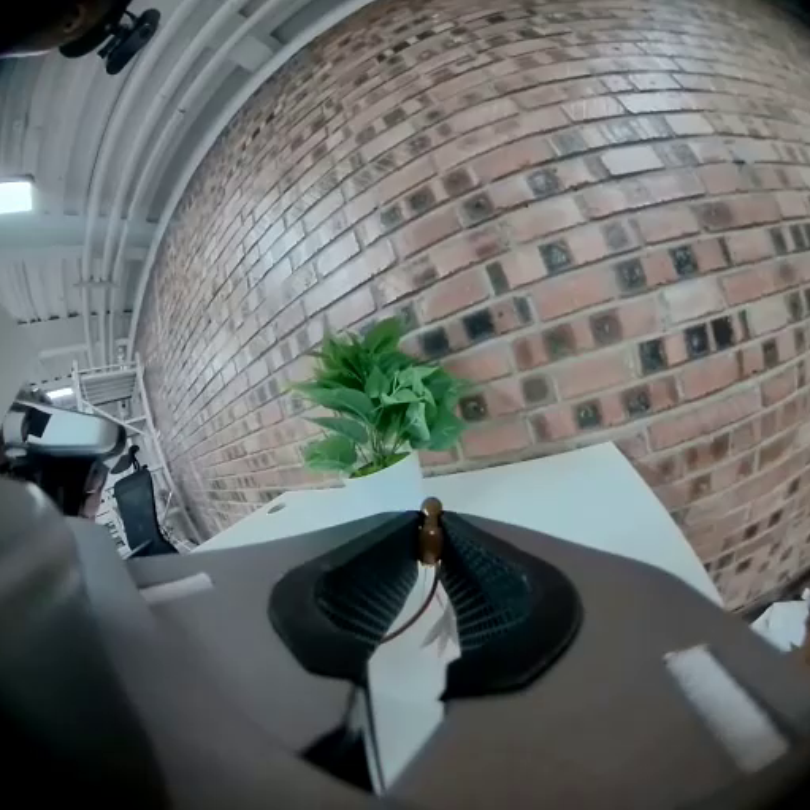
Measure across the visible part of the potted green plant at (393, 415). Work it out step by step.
True size ≈ 19.6 cm
Opposite edges: (315, 371), (448, 447)
Size in pixels = sqrt((448 - 315)^2 + (447 - 371)^2) = 153 px
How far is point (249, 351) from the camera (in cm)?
58.0
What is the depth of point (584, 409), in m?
0.328
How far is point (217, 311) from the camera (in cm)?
62.4
